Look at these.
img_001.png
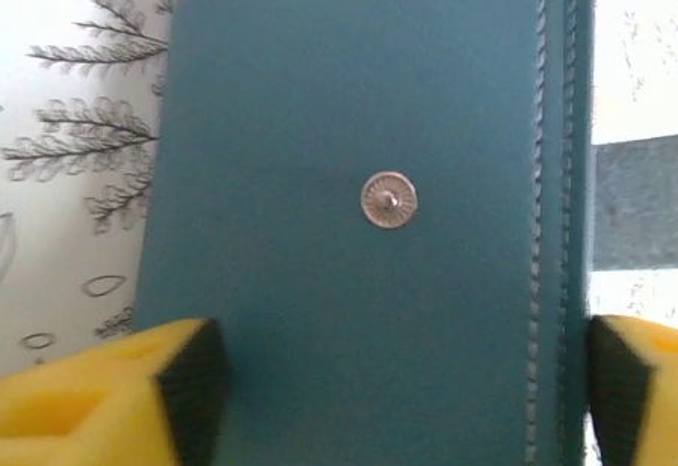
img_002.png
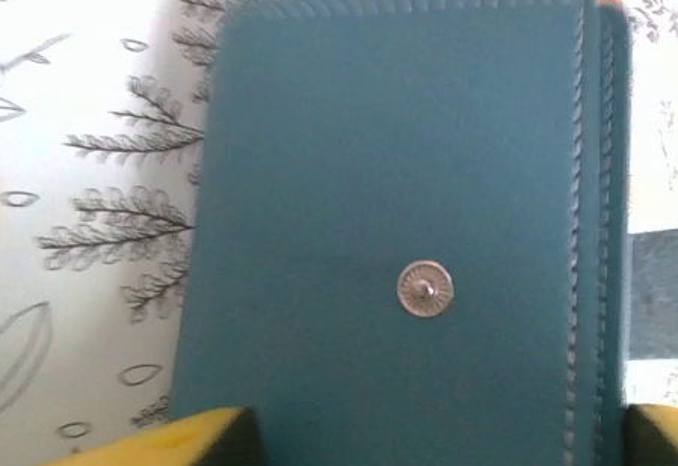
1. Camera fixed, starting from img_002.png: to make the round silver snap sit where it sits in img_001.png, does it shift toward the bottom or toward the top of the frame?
Toward the top
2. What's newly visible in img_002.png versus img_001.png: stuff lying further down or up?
Up
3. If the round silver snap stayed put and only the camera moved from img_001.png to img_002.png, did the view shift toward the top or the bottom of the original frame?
The top
